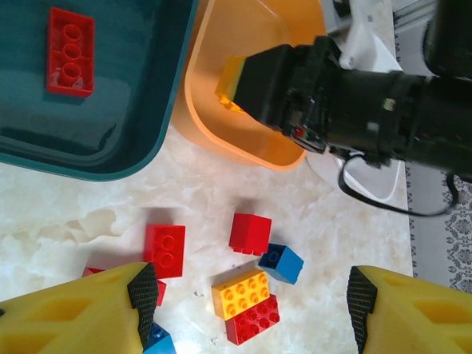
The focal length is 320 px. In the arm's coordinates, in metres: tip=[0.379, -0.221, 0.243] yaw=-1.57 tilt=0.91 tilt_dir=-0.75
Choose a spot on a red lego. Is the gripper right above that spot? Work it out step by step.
Red lego: at (69, 73)
Going straight down, the gripper lands at: (76, 236)
Offset right in the picture ≈ -0.021 m
Offset up in the picture ≈ 0.131 m
Picture right, in the arm's axes = (cos(yaw), sin(yaw)) = (cos(-1.57), sin(-1.57)) = (0.001, -1.000)
Picture up, in the arm's axes = (-sin(yaw), cos(yaw)) = (1.000, 0.001)
Move = offset right × picture right + offset up × picture up = -0.021 × (0.001, -1.000) + 0.131 × (1.000, 0.001) = (0.131, 0.021) m
Target = tip + move = (0.379, -0.221) + (0.131, 0.021) = (0.510, -0.200) m
Distance to move = √(0.131² + 0.021²) = 0.133 m
Lined up (within 0.02 m)? 0.133 ≥ 0.02, so no
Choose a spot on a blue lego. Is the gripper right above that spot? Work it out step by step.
Blue lego: at (281, 262)
Going straight down, the gripper lands at: (76, 236)
Offset right in the picture ≈ 0.211 m
Offset up in the picture ≈ -0.035 m
Picture right, in the arm's axes = (cos(yaw), sin(yaw)) = (cos(-1.57), sin(-1.57)) = (0.001, -1.000)
Picture up, in the arm's axes = (-sin(yaw), cos(yaw)) = (1.000, 0.001)
Move = offset right × picture right + offset up × picture up = 0.211 × (0.001, -1.000) + (-0.035) × (1.000, 0.001) = (-0.035, -0.211) m
Target = tip + move = (0.379, -0.221) + (-0.035, -0.211) = (0.344, -0.432) m
Distance to move = √((-0.035)² + (-0.211)²) = 0.214 m
Lined up (within 0.02 m)? 0.214 ≥ 0.02, so no
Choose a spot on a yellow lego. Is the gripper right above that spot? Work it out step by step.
Yellow lego: at (235, 296)
Going straight down, the gripper lands at: (76, 236)
Offset right in the picture ≈ 0.154 m
Offset up in the picture ≈ -0.067 m
Picture right, in the arm's axes = (cos(yaw), sin(yaw)) = (cos(-1.57), sin(-1.57)) = (0.001, -1.000)
Picture up, in the arm's axes = (-sin(yaw), cos(yaw)) = (1.000, 0.001)
Move = offset right × picture right + offset up × picture up = 0.154 × (0.001, -1.000) + (-0.067) × (1.000, 0.001) = (-0.067, -0.154) m
Target = tip + move = (0.379, -0.221) + (-0.067, -0.154) = (0.312, -0.375) m
Distance to move = √((-0.067)² + (-0.154)²) = 0.168 m
Lined up (within 0.02 m)? 0.168 ≥ 0.02, so no
